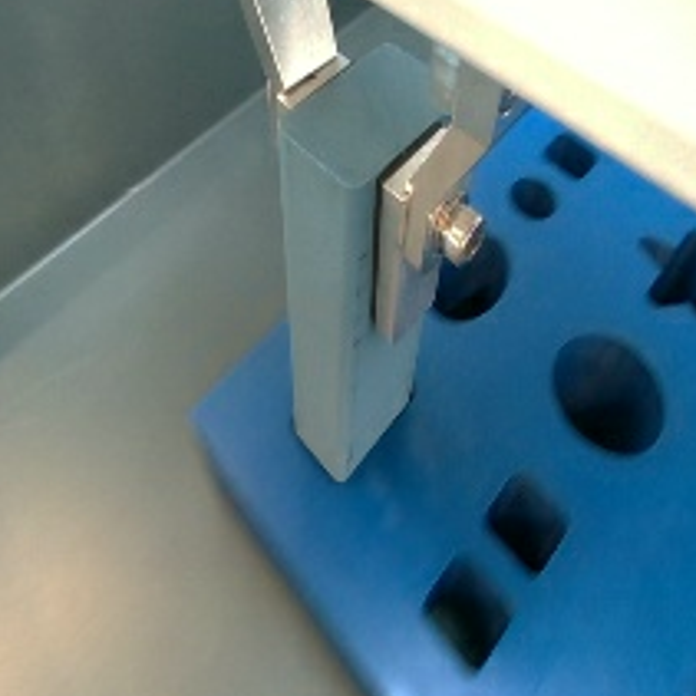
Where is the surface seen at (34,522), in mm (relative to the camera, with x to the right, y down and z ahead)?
(-145, 61, 229)

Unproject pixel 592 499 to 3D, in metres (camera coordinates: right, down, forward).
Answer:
(0.086, 0.041, 0.183)

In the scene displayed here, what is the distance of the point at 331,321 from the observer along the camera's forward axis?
0.14 meters

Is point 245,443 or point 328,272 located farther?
point 245,443

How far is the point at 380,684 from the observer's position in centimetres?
15.6

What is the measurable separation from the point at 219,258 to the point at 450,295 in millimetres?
134

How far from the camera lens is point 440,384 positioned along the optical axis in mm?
204

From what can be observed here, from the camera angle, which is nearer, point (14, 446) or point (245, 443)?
point (245, 443)

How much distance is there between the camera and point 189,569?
220mm

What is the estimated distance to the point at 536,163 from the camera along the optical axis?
261mm

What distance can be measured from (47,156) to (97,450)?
13.6cm

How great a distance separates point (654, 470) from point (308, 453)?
0.13 m

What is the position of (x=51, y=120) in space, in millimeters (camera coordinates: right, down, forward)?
(-167, -96, 285)

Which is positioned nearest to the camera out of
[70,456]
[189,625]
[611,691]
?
[611,691]

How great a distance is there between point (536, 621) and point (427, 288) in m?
0.09

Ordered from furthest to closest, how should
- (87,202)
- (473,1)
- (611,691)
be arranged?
(87,202) → (611,691) → (473,1)

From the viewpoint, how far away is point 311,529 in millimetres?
178

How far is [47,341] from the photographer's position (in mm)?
275

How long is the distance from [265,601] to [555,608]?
0.376 feet

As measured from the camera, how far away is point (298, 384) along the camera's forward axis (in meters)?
0.17

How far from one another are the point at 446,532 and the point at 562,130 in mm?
179

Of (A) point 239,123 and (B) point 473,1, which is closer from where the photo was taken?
(B) point 473,1

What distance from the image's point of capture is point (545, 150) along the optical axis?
267mm
